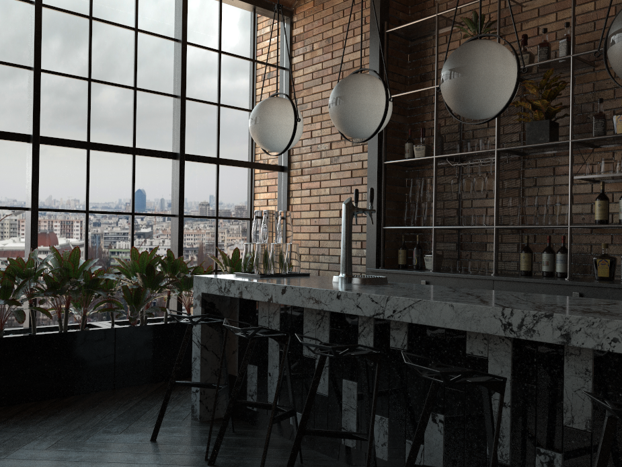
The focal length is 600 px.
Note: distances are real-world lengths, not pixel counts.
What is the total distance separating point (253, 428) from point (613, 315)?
2.30 m

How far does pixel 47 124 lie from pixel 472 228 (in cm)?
338

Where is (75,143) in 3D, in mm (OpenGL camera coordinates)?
(-1883, 718, -4823)

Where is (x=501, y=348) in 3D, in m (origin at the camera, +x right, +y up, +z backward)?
(0.76, -0.46, -2.34)

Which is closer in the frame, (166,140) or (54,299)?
(54,299)

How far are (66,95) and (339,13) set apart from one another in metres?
2.56

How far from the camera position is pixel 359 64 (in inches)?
214

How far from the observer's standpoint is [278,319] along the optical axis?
3431mm

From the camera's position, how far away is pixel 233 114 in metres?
5.82

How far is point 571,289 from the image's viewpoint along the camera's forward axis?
3803 mm

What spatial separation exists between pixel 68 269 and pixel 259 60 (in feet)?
9.58

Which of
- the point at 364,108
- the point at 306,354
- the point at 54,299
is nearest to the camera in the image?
the point at 364,108

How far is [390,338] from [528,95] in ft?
8.92

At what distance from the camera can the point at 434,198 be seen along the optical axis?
4.80 meters

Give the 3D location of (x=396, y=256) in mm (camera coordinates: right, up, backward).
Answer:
(777, -205, -5406)

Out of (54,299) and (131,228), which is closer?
(54,299)

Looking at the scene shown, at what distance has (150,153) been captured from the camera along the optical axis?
5242 mm

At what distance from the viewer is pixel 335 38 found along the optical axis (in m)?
5.68

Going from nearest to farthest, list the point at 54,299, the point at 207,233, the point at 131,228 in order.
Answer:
the point at 54,299
the point at 131,228
the point at 207,233

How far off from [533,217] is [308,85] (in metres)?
2.69

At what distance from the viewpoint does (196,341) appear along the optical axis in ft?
12.2

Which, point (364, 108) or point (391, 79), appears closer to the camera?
point (364, 108)

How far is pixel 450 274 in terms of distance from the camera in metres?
4.48
